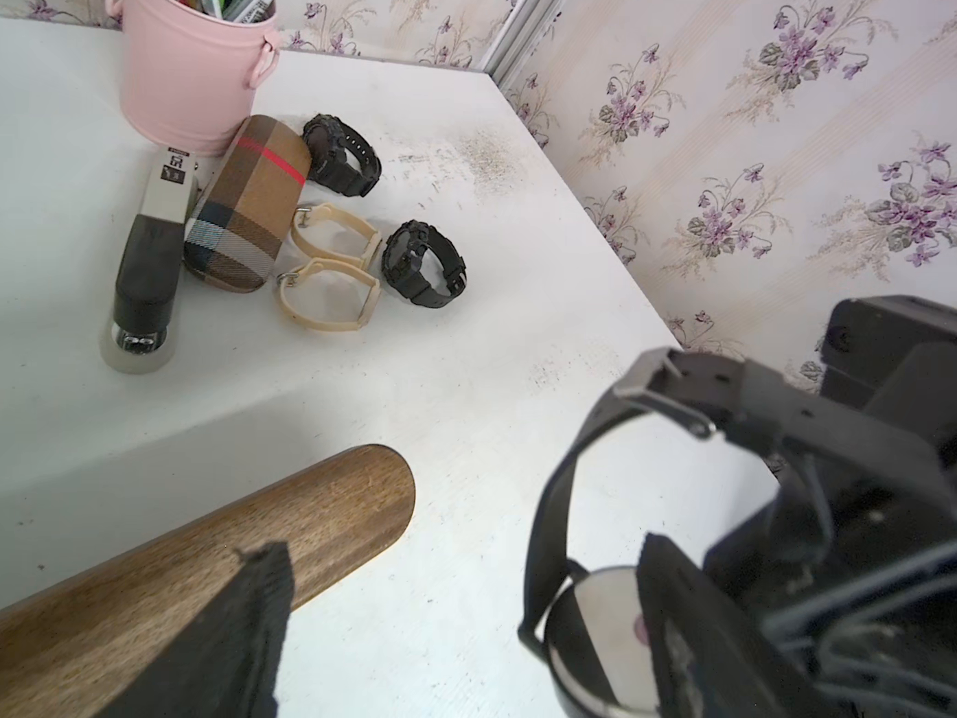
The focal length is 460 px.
**Question:** which is closer to the gripper's fingertips, the black watch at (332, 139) or the plaid case at (240, 218)? give the object's name. Format: JSON
**Answer:** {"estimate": "plaid case"}

**Question:** Which direction, right or left, would a robot push the brown stand at (53, 656) to get it to the black watch? Format: JSON
**Answer:** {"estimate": "right"}

**Question:** Considering only the vertical axis of the image, is the black watch down or up from the brown stand at (53, 656)? Format: JSON
**Answer:** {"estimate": "up"}

**Question:** Which is it for the black watch to reach the brown stand at (53, 656): farther from the camera, or closer to it? Format: JSON
**Answer:** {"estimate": "closer"}

